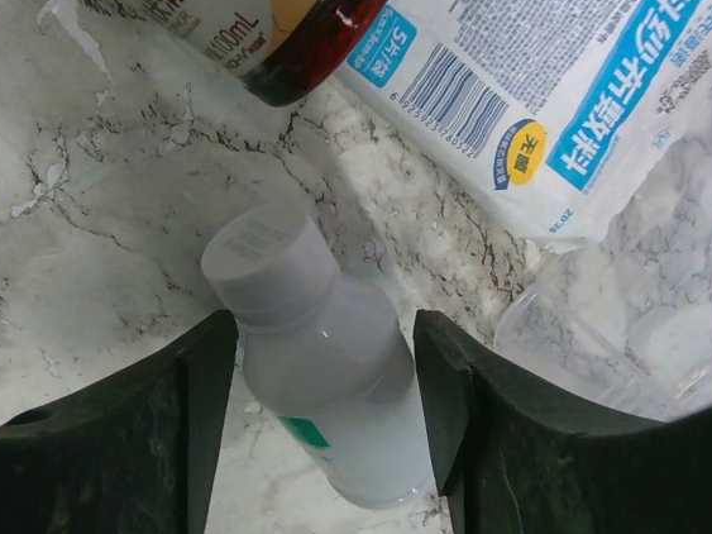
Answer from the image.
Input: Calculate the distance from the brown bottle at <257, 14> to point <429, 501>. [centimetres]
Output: 24.0 cm
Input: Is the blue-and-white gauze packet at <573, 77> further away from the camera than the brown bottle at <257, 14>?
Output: yes
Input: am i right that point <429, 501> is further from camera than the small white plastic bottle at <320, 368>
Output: yes
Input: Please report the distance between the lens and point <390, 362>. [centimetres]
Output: 13.0 cm
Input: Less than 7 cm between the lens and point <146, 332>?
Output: no
